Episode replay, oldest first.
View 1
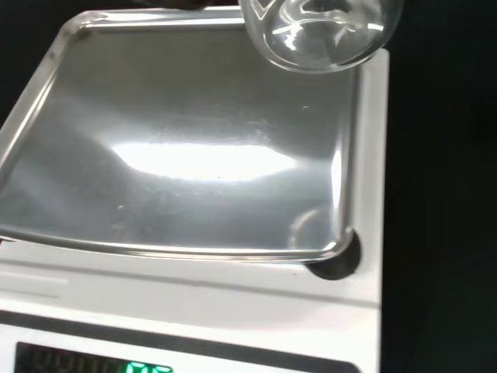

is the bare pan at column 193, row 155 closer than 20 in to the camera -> Yes
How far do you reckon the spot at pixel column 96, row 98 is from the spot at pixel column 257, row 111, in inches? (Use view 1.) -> Around 3.8 in
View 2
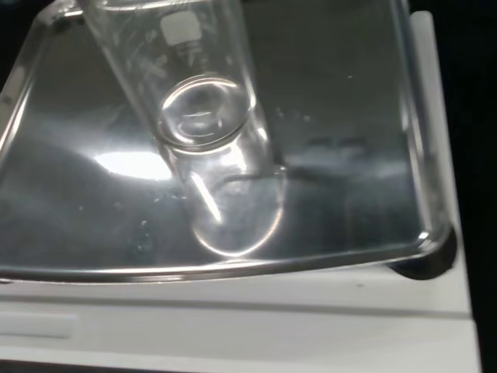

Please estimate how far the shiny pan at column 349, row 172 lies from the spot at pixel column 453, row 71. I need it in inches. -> Around 5.9 in
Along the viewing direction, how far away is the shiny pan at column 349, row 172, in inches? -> Around 7.1 in
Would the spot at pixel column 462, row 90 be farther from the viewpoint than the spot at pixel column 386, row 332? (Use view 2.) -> Yes
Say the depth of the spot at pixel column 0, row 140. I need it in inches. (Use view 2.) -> Around 8.8 in
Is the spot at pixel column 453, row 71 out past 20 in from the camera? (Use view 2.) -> No
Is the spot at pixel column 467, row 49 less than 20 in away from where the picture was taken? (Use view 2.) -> Yes
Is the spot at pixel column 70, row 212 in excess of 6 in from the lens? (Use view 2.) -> Yes
